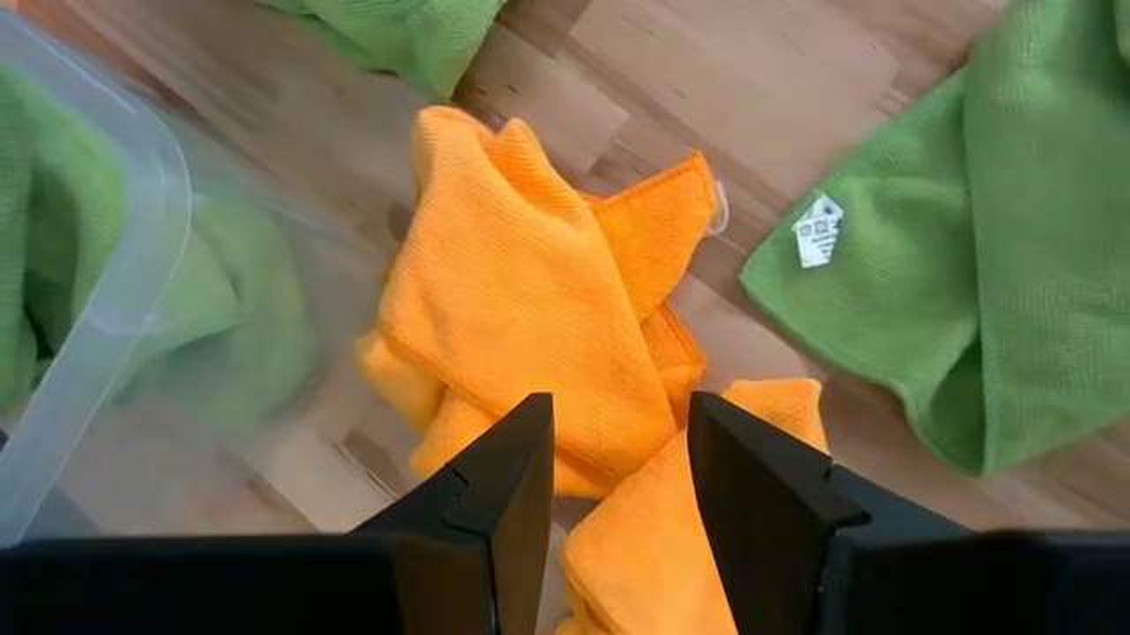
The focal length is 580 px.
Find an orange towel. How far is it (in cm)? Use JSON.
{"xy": [539, 267], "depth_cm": 22.4}
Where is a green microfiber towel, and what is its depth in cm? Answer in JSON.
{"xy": [414, 37], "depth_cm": 25.1}
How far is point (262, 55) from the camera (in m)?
0.314
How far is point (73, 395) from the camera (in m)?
0.150
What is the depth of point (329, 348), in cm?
30.2
